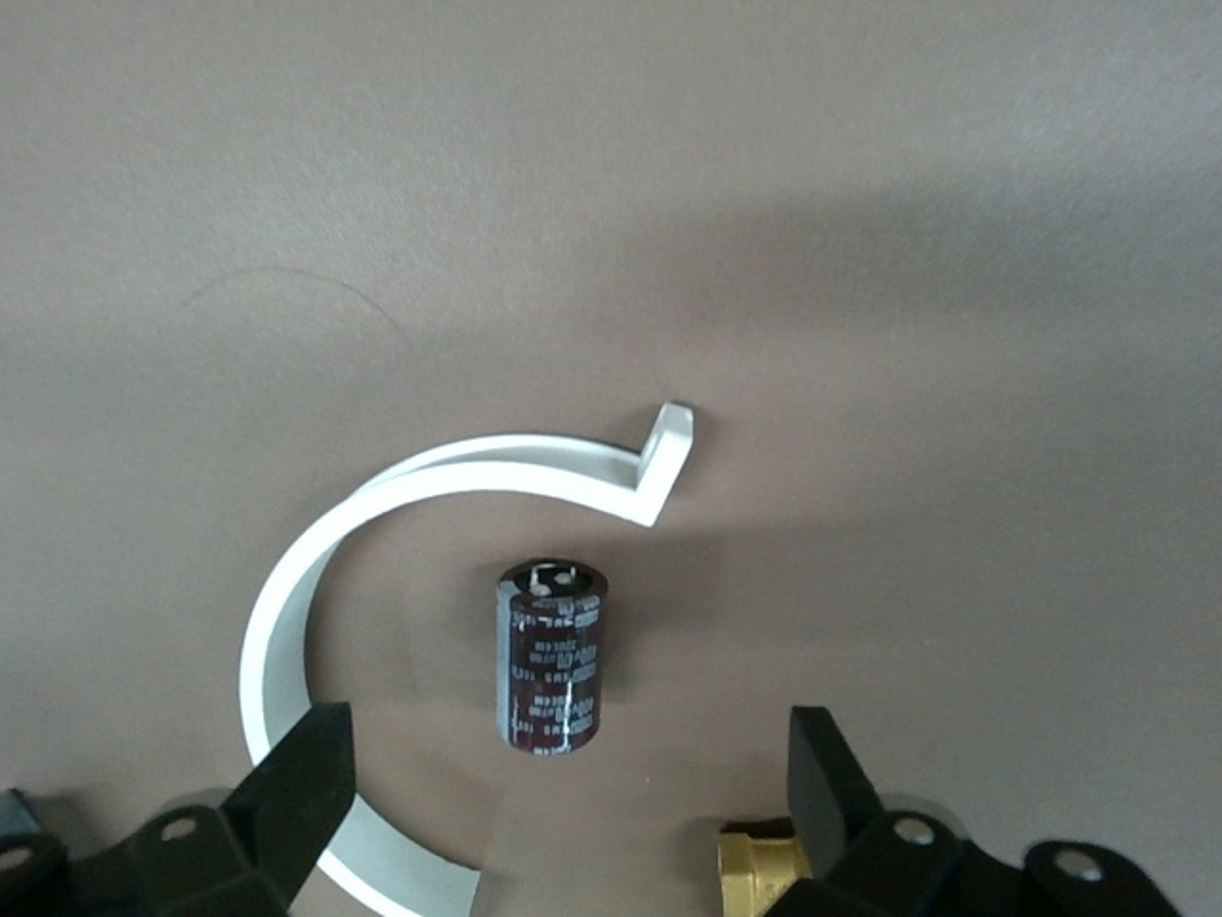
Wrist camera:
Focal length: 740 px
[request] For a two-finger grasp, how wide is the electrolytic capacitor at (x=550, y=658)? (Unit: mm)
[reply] 27 mm.
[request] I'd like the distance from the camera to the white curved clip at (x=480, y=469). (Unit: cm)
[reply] 18 cm.
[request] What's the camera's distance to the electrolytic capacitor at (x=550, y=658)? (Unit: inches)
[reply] 8 in.
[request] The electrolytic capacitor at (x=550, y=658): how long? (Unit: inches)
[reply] 2 in.
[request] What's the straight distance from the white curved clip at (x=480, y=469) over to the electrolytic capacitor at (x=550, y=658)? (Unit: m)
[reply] 0.05 m.
